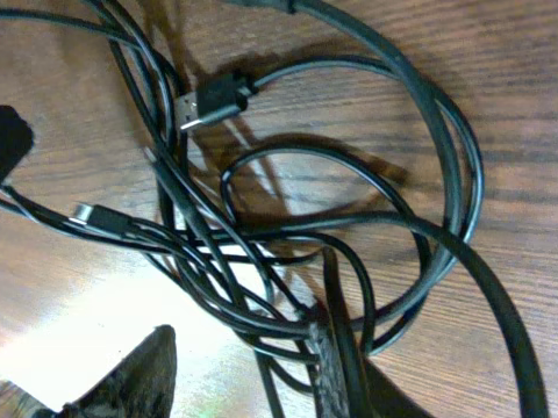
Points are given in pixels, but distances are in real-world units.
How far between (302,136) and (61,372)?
460 mm

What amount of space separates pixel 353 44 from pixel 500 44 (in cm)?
3.6

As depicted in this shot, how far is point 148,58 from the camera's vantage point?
136mm

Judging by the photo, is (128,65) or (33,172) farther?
(33,172)

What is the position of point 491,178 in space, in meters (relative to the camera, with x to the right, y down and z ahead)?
(0.058, -0.008, 0.107)

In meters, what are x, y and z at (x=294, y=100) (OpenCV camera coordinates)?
(0.005, -0.036, 0.125)

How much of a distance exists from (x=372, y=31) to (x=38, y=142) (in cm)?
21.0

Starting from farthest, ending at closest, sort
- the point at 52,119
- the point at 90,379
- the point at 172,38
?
the point at 90,379 → the point at 52,119 → the point at 172,38

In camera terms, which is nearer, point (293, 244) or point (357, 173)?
point (357, 173)

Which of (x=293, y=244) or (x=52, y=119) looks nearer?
(x=293, y=244)

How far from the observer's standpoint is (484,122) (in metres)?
0.102

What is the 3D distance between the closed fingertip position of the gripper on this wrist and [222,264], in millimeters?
60

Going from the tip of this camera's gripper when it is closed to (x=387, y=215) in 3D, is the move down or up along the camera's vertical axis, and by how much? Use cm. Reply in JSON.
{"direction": "up", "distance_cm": 3.3}

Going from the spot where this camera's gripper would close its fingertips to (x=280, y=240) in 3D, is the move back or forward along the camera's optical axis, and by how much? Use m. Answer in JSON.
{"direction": "forward", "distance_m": 0.059}

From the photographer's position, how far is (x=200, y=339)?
227 mm

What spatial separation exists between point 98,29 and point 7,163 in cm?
6.0

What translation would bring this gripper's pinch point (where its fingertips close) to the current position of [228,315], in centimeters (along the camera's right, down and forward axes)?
(-1.4, 1.0, 6.1)

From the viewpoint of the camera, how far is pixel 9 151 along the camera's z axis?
116 millimetres

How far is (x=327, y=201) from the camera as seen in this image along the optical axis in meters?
0.137

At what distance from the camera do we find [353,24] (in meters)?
0.094

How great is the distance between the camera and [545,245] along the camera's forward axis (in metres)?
0.109

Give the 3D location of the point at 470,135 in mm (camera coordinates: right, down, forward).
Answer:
(50, -19, 103)

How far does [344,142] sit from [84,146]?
0.146 metres

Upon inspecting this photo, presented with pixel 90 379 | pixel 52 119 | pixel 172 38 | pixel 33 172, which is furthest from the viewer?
pixel 90 379

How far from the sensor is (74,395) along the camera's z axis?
17.39 inches

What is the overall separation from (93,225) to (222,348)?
11.0 cm

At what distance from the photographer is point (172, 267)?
20.1 cm
